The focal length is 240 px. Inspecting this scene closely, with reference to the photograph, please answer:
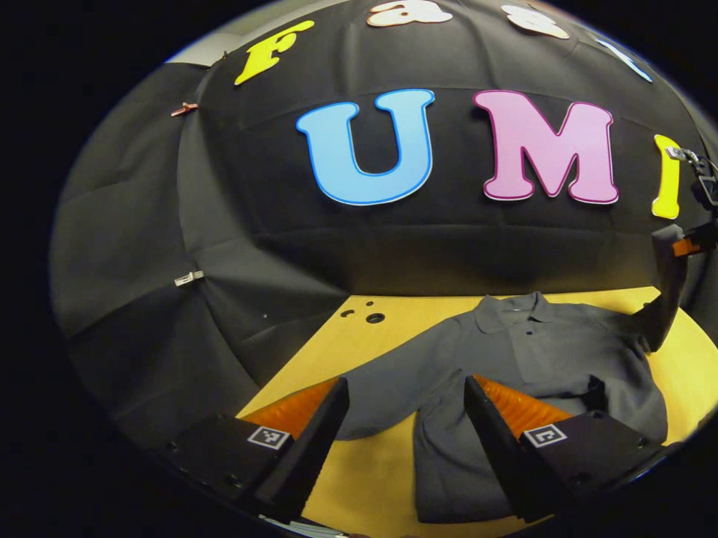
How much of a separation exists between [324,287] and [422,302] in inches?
12.54

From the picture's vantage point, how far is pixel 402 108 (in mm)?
407

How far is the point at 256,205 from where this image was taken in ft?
2.203

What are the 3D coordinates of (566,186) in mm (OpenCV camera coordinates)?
(445, -221, 352)

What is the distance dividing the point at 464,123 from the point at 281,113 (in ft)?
1.538

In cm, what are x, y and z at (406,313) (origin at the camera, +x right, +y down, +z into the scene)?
(12.4, 13.4, 61.4)

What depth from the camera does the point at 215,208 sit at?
2.164 ft

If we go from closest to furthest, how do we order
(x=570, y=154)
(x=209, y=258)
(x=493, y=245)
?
1. (x=570, y=154)
2. (x=493, y=245)
3. (x=209, y=258)

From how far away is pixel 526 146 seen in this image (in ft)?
1.135

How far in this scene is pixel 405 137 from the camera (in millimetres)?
443

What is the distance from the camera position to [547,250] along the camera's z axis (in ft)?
1.503

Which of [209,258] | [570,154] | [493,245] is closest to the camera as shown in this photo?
[570,154]

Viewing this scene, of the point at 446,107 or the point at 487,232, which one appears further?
the point at 487,232

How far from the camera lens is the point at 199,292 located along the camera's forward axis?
0.626 meters

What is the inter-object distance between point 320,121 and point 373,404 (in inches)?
27.08

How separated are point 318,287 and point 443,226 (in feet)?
1.458

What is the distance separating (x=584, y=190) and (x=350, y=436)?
2.372 feet

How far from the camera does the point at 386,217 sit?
570mm

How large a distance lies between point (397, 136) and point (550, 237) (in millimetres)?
456

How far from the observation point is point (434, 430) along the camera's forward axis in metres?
0.258

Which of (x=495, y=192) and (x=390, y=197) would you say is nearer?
(x=495, y=192)

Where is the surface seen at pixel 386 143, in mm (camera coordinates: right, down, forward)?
(47, -320, 466)
